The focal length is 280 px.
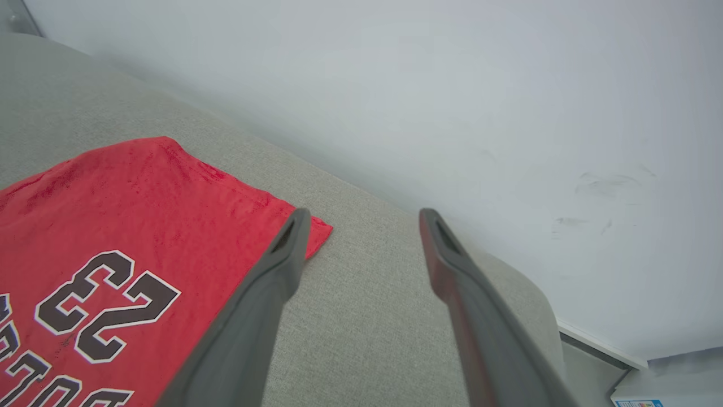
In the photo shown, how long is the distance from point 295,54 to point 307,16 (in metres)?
0.068

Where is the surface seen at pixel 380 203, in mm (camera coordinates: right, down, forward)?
(32, 5, 426)

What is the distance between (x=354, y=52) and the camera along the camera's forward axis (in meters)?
0.435

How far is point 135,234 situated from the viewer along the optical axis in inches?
11.39

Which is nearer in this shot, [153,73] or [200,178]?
[200,178]

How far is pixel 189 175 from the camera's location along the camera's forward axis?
1.155 ft

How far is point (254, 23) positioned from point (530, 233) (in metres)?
0.631

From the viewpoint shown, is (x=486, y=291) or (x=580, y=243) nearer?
(x=486, y=291)

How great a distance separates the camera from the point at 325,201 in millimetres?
392

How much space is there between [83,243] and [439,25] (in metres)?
0.487

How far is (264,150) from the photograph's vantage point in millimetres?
434

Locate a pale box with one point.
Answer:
[644,396]

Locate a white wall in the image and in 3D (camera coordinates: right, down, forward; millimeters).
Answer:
(452, 85), at (138, -173, 413)

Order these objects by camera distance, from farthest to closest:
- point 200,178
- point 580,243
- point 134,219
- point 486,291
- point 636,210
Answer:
point 580,243
point 636,210
point 200,178
point 134,219
point 486,291

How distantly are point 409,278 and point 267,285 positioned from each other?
0.300 metres

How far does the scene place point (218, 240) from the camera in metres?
0.310

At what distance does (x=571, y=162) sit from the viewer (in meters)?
0.417

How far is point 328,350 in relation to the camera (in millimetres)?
274

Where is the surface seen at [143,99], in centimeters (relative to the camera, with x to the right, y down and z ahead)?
(-34.5, -16.1, 43.2)
